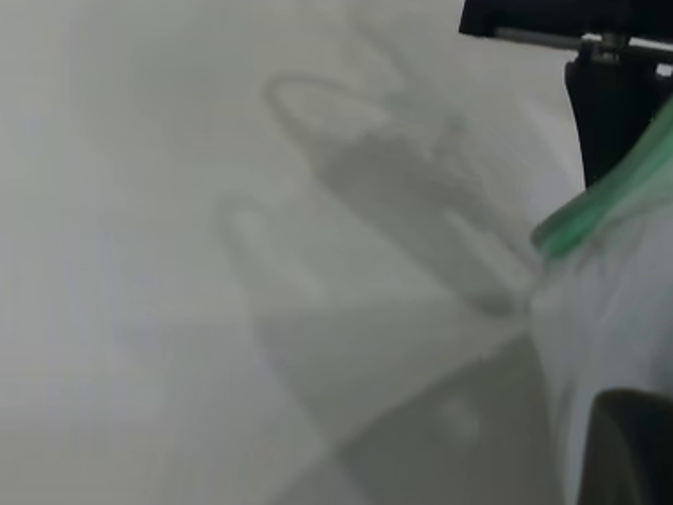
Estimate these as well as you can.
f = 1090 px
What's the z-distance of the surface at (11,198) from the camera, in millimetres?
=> 321mm
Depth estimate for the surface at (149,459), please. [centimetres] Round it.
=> 28cm
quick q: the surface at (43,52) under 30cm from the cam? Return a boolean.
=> False
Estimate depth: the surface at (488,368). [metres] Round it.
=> 0.36m
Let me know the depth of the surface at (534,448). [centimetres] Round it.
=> 35cm
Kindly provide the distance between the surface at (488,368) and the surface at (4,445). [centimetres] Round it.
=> 16cm
